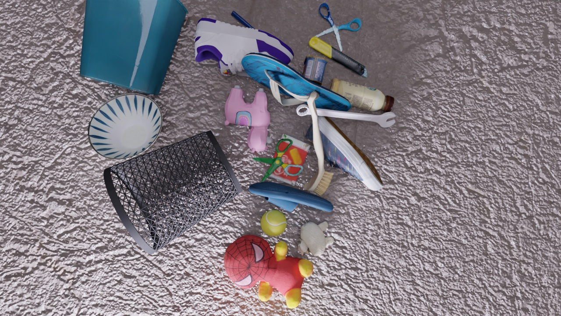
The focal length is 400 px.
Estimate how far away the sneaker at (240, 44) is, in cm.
96.0
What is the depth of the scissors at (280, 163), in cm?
98.6
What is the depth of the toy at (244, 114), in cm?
99.3
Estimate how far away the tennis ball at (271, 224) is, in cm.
99.6
